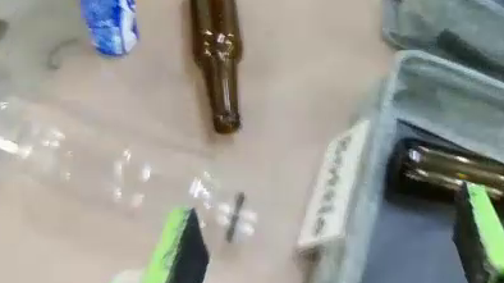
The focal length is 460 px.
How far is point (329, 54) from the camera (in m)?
0.523
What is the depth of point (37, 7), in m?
1.542
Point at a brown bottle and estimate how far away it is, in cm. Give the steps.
Location: (216, 28)
Edges: (193, 52), (241, 48)
Span in pixels = sqrt((241 - 193)^2 + (52 - 48)^2) = 48 px
Actual span ≈ 4.8 cm
Depth = focal length * actual span / span in pixels = 460 * 4.8 / 48 = 46.0 cm
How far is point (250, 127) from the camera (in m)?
0.449
